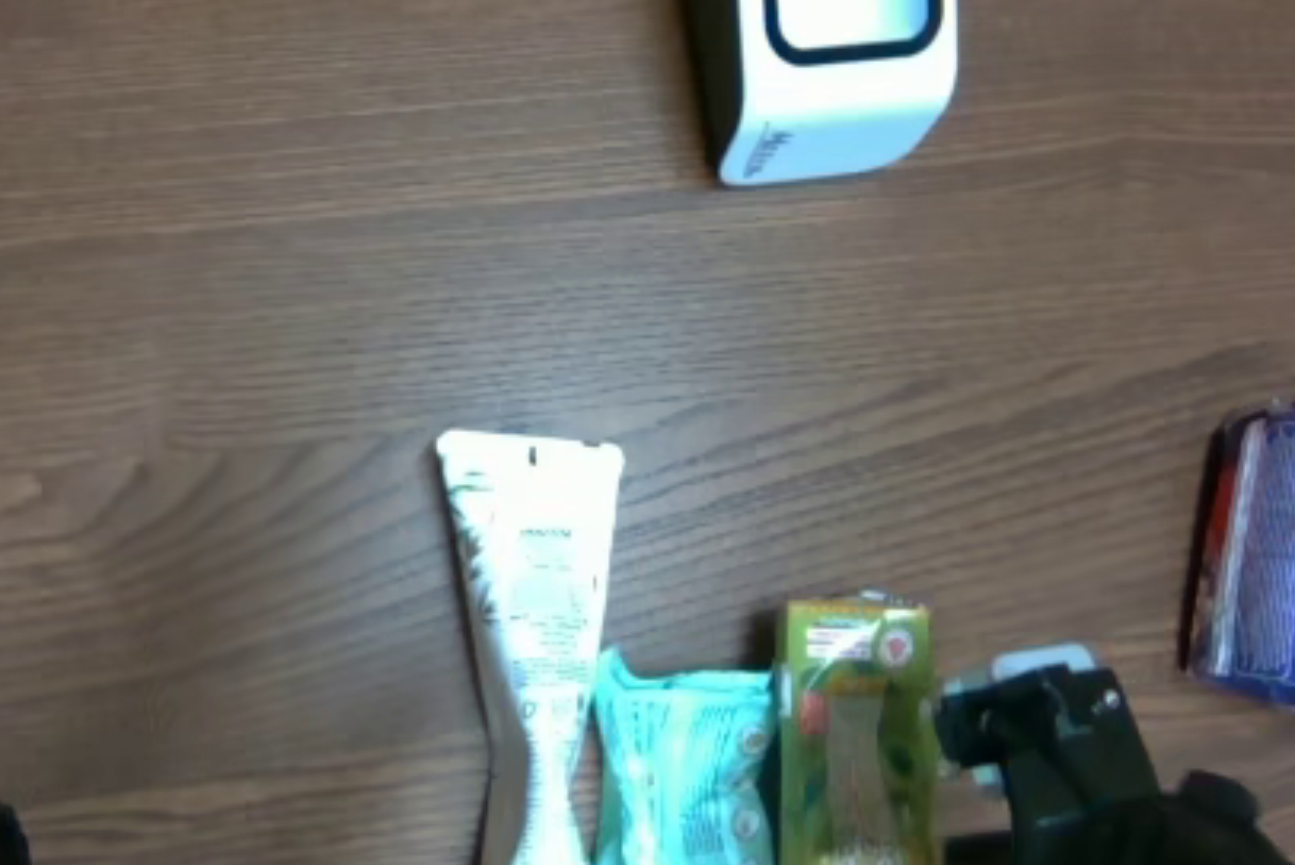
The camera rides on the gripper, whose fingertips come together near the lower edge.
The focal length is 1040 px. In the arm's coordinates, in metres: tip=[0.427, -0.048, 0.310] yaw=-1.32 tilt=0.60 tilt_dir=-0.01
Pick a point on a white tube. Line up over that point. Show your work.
White tube: pixel (527, 486)
Going straight down, the gripper lands at: (411, 673)
Gap right in the picture ≈ 0.040 m
Gap up in the picture ≈ 0.071 m
Picture right, in the arm's axes = (cos(yaw), sin(yaw)) = (cos(-1.32), sin(-1.32)) = (0.248, -0.969)
Picture up, in the arm's axes = (-sin(yaw), cos(yaw)) = (0.969, 0.248)
Move = gap right * picture right + gap up * picture up = 0.040 * (0.248, -0.969) + 0.071 * (0.969, 0.248) = (0.079, -0.021) m
Target = tip + move = (0.427, -0.048) + (0.079, -0.021) = (0.506, -0.069) m
Distance to move = sqrt(0.079^2 + (-0.021)^2) = 0.082 m
Lined up before moving (within 0.02 m)? 0.082 >= 0.02, so no
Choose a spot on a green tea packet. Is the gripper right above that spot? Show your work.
Green tea packet: pixel (859, 751)
Going straight down, the gripper lands at: (411, 673)
Gap right in the picture ≈ 0.164 m
Gap up in the picture ≈ -0.025 m
Picture right, in the arm's axes = (cos(yaw), sin(yaw)) = (cos(-1.32), sin(-1.32)) = (0.248, -0.969)
Picture up, in the arm's axes = (-sin(yaw), cos(yaw)) = (0.969, 0.248)
Move = gap right * picture right + gap up * picture up = 0.164 * (0.248, -0.969) + (-0.025) * (0.969, 0.248) = (0.016, -0.165) m
Target = tip + move = (0.427, -0.048) + (0.016, -0.165) = (0.443, -0.213) m
Distance to move = sqrt(0.016^2 + (-0.165)^2) = 0.166 m
Lined up (within 0.02 m)? 0.166 >= 0.02, so no
